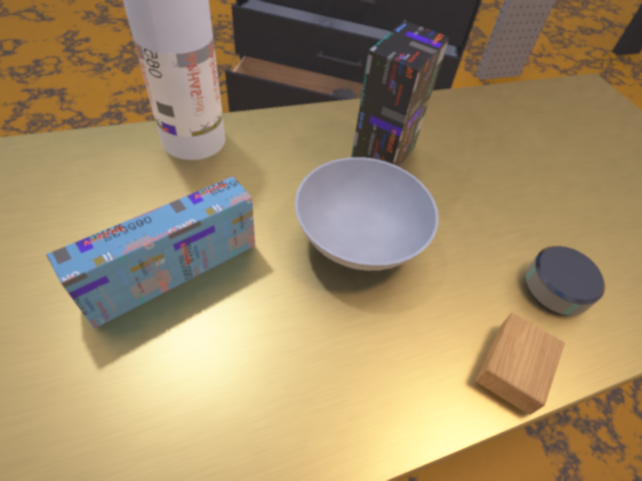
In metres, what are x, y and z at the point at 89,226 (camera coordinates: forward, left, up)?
(0.526, 0.273, 0.016)

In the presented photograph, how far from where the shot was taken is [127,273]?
0.422 meters

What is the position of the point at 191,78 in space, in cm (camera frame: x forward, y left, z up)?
(51.9, 15.3, 19.2)

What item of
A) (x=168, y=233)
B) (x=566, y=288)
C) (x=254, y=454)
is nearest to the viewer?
(x=254, y=454)

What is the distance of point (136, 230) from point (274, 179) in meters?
0.223

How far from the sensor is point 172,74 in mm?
509

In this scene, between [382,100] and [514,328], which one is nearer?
[514,328]

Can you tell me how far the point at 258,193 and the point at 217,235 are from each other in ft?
0.425

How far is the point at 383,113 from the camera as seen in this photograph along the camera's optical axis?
0.538 meters

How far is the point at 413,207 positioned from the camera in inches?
21.43

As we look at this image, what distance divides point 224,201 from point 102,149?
266 mm

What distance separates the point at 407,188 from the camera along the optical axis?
0.550 m

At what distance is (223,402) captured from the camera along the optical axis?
0.411 metres

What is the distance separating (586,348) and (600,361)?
19mm

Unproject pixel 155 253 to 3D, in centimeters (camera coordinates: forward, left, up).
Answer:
(42.7, 16.0, -1.2)

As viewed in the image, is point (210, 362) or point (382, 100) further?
point (382, 100)

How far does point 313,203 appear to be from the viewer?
1.773 feet

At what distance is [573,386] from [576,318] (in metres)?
0.090

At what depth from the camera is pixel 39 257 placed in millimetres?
495

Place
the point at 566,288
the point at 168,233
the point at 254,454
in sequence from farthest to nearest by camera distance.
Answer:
the point at 566,288
the point at 168,233
the point at 254,454

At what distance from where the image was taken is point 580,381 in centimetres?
44.7

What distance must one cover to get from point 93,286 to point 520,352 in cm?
41.8

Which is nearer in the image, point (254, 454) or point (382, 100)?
point (254, 454)
